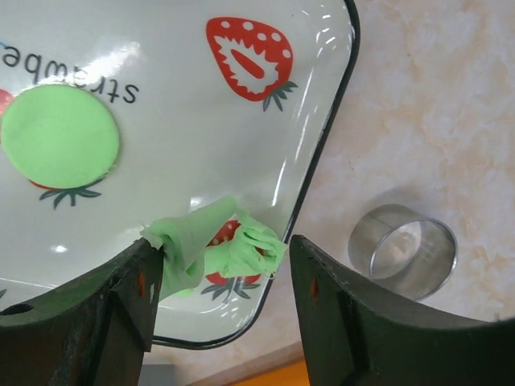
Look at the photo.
If the camera turned away from the round green dumpling wrapper by mistake, from which edge of the view would the round green dumpling wrapper leave, left or right?
left
Starting at the middle of the photo, does the path to the round green dumpling wrapper head towards or away from the right border?
away from
